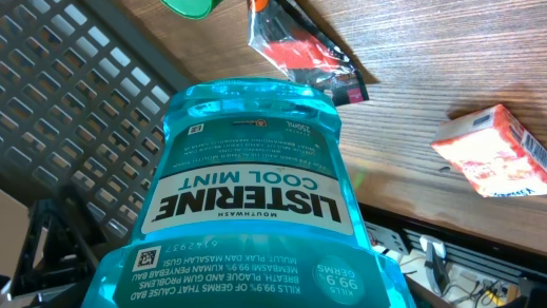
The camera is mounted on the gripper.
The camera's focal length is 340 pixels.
[request] Picture a shutter sliding up over the image from the bottom. Which gets covered first: the barcode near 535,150 or the blue mouthwash bottle near 248,272?
(A) the barcode
(B) the blue mouthwash bottle
[reply] (B)
[request] To carry something from the barcode over to the blue mouthwash bottle near 248,272, which direction in the camera image does the arm travel, left or right?
(A) right
(B) left
[reply] (B)
[request] Of the barcode and the blue mouthwash bottle near 248,272, is the blue mouthwash bottle near 248,272 the one that isn't nearer the camera?
(A) yes
(B) no
[reply] (B)
[request] If this were one lens of a stereo pair, which would show the smaller disparity between left and right images: the blue mouthwash bottle near 248,272 or the barcode?
(A) the blue mouthwash bottle
(B) the barcode
[reply] (B)
[request] In a horizontally flipped copy of this photo, which side of the blue mouthwash bottle near 248,272 would the barcode be on: left or right?
(A) left
(B) right
[reply] (A)
[request] Suppose the gripper picks items starting from the bottom of the frame and working up. Which of the blue mouthwash bottle near 248,272 or the orange-and-white plastic packet near 484,141 does it pick first?
(A) the blue mouthwash bottle
(B) the orange-and-white plastic packet
[reply] (A)
